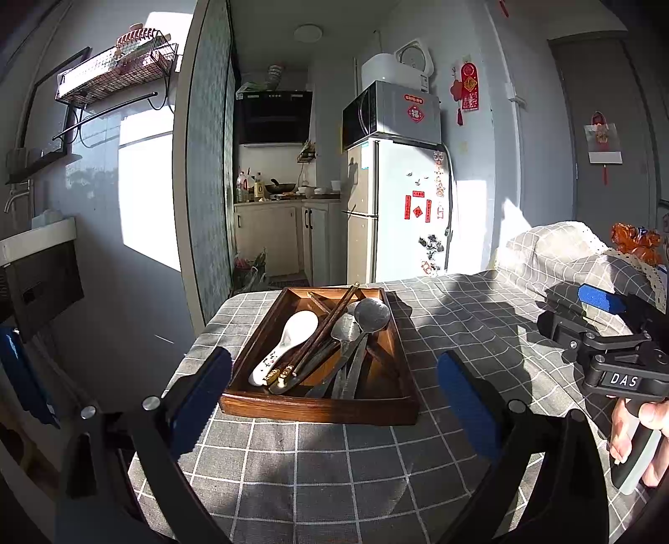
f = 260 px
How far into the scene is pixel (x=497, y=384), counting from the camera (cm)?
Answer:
22.5 cm
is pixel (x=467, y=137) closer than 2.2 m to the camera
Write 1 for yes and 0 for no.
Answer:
1
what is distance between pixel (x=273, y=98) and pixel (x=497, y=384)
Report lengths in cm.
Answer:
266.8 cm
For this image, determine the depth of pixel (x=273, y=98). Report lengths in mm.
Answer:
2001 mm
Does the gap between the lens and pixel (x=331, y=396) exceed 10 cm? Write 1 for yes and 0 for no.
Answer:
1
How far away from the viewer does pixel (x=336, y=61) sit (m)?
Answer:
1.870 m
